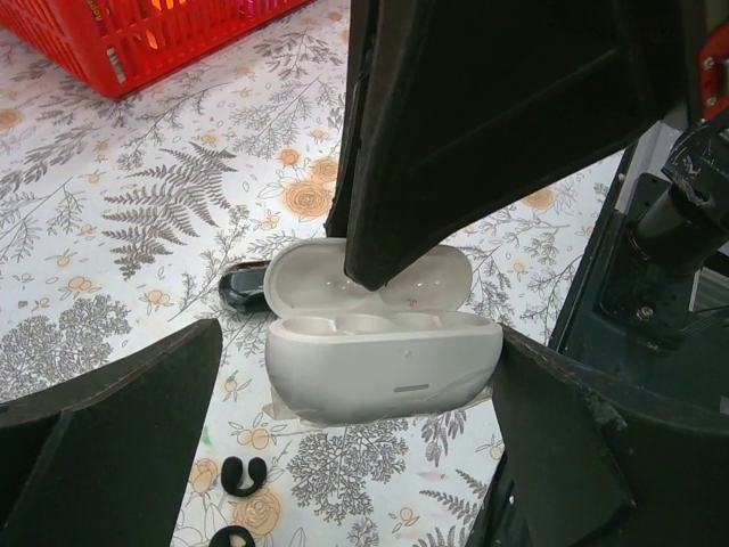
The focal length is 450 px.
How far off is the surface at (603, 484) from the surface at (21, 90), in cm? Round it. 57 cm
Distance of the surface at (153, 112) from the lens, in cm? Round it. 44 cm
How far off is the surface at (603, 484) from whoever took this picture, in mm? 79 mm
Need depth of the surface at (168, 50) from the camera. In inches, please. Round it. 18 in
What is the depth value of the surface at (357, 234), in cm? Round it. 11 cm
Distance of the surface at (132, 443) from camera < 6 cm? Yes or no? no
